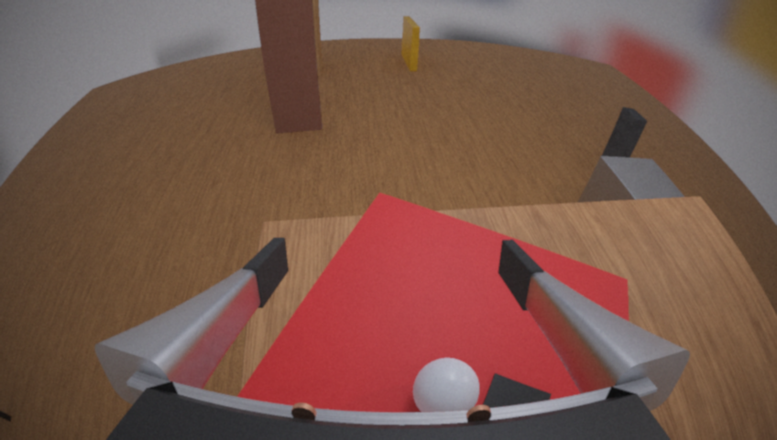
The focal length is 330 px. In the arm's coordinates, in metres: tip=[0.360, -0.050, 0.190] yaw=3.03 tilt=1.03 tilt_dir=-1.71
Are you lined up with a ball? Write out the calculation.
Ball: pixel (445, 387)
Spot straight below the gripper: (385, 367)
Error right in the picture ≈ 0.046 m
Error up in the picture ≈ -0.034 m
Picture right, in the arm's axes = (cos(yaw), sin(yaw)) = (cos(3.03), sin(3.03)) = (-0.994, 0.111)
Picture up, in the arm's axes = (-sin(yaw), cos(yaw)) = (-0.111, -0.994)
Move = error right × picture right + error up × picture up = 0.046 × (-0.994, 0.111) + (-0.034) × (-0.111, -0.994) = (-0.042, 0.039) m
Target = tip + move = (0.360, -0.050) + (-0.042, 0.039) = (0.318, -0.011) m
Length of the move = √((-0.042)² + 0.039²) = 0.057 m
Lined up (within 0.02 m)? 0.057 ≥ 0.02, so no
